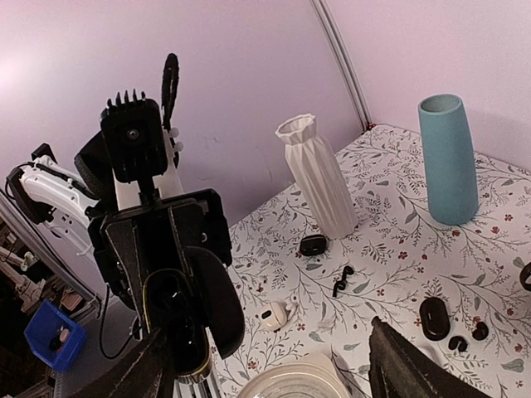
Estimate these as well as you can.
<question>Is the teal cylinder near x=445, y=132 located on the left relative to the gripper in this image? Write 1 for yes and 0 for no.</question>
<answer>0</answer>
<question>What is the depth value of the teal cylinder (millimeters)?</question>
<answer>~335 millimeters.</answer>
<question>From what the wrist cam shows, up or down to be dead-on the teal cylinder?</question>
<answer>Up.</answer>
